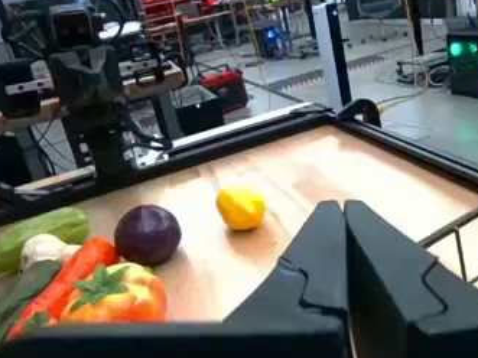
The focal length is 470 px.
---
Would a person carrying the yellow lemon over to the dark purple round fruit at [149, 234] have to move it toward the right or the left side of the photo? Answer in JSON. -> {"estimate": "left"}
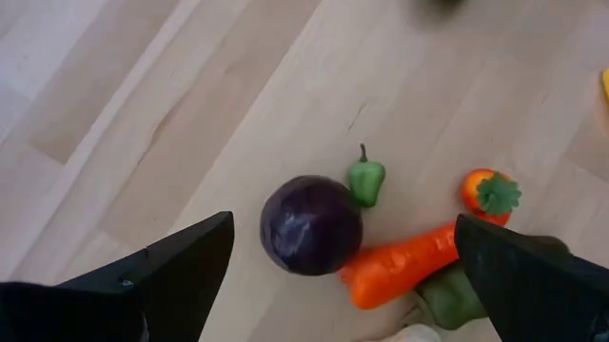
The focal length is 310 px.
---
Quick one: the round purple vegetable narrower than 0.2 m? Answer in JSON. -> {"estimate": true}
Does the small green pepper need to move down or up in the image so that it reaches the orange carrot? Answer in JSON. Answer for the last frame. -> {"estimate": "down"}
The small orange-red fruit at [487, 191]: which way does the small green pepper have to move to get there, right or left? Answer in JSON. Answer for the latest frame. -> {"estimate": "right"}
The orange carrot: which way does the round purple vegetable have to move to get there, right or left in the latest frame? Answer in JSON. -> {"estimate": "right"}
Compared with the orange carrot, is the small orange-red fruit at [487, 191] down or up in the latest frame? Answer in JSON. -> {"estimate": "up"}
